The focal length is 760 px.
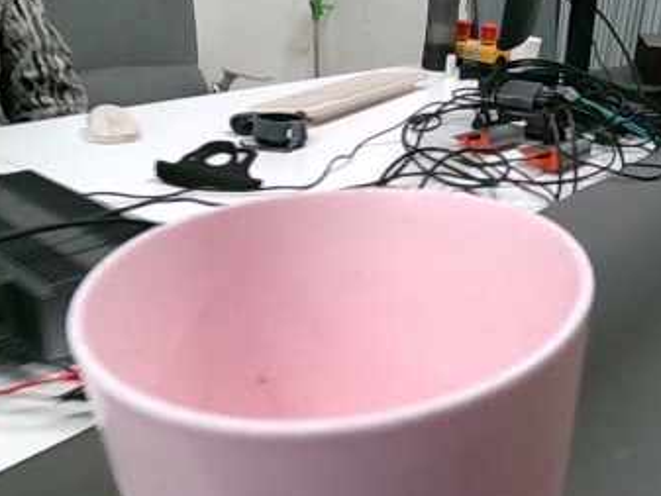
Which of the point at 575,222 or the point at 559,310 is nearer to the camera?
the point at 559,310

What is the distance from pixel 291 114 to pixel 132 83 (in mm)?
1152

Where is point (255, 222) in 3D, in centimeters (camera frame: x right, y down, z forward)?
(-1.2, -0.4, 13.4)

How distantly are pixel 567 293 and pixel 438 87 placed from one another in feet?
4.749

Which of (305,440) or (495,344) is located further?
(495,344)

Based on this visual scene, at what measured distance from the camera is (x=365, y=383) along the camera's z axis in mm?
143

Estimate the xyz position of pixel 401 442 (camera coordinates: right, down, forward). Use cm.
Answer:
(0.7, 1.9, 7.4)

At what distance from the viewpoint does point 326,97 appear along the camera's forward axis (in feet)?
4.108

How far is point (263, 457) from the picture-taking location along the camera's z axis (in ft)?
0.245

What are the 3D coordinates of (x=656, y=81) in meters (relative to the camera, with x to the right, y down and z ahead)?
(0.600, -0.309, 1.352)

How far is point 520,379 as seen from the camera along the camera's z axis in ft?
0.258

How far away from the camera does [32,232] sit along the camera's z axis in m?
0.585

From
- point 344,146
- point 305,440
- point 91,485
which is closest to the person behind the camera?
point 305,440

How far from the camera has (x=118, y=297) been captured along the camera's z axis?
11.6 centimetres

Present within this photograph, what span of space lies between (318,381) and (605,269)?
0.600m

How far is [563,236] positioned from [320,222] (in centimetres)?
4.5

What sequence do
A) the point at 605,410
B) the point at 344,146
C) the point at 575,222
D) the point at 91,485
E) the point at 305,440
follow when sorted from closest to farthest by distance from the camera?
the point at 305,440 → the point at 91,485 → the point at 605,410 → the point at 575,222 → the point at 344,146

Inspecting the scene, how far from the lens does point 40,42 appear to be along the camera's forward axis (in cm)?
149.9

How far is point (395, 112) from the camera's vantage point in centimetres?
126.0

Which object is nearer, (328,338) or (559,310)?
(559,310)

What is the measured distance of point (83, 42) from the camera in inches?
80.33

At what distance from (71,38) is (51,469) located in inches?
70.79

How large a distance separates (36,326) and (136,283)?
1.398 ft
